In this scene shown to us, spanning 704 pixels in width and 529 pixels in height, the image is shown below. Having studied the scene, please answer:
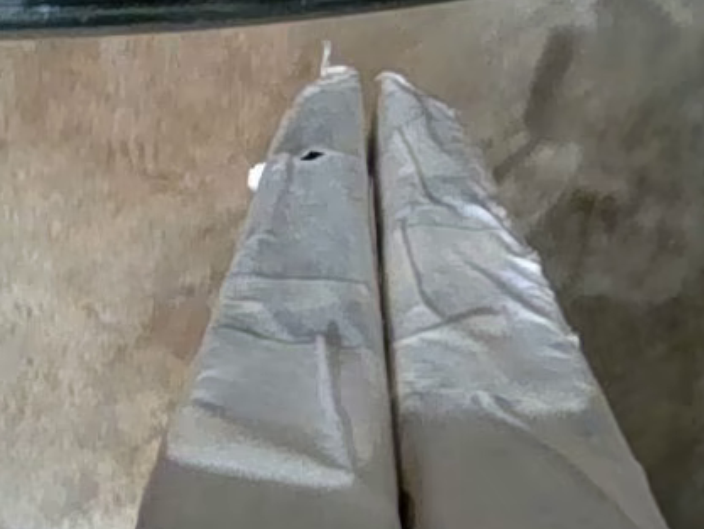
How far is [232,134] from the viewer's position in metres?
0.574

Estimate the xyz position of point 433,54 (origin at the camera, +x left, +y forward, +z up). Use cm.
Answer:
(-4.2, 58.3, 11.2)

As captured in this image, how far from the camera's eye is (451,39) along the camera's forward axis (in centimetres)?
58.5

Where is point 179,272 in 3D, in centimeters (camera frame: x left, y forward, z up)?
(9.2, 57.5, -0.4)

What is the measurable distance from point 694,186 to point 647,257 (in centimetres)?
4.6

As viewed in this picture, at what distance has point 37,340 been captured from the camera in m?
0.569

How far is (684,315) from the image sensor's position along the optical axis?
607 millimetres

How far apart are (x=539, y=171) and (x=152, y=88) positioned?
21.1cm

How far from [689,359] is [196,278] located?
0.877 ft

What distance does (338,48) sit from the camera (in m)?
0.582

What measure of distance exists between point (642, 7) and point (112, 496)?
1.262 ft

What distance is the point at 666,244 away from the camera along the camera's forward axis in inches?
23.75

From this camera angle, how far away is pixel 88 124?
565mm

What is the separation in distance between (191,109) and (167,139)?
2.0cm

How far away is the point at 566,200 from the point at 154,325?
0.229 m

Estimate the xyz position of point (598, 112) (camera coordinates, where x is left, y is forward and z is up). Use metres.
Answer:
(-0.131, 0.595, 0.082)

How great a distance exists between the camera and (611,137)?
59.7 cm

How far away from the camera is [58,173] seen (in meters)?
0.565
